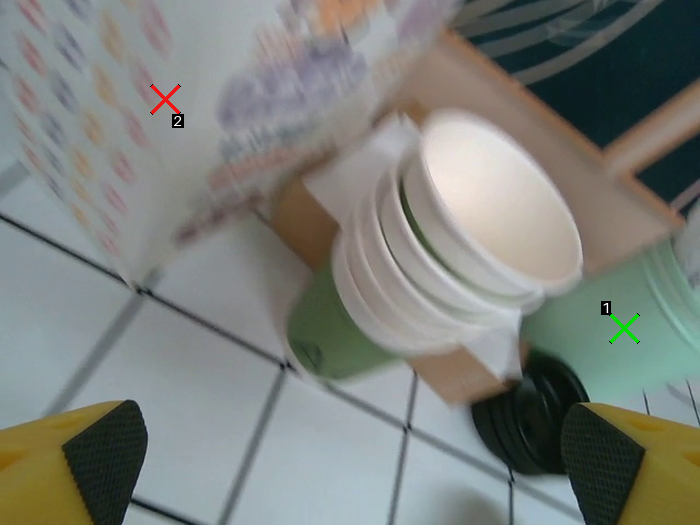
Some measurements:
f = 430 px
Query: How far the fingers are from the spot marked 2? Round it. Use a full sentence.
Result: The gap between the jaw tips and the spot marked 2 is about 13 cm.
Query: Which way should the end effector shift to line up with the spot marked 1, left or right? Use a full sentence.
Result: In this image, the spot marked 1 sits on the gripper's right.
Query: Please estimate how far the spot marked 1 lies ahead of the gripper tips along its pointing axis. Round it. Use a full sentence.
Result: In the gripper's forward direction, the gap from the tips to the spot marked 1 measures 20 cm.
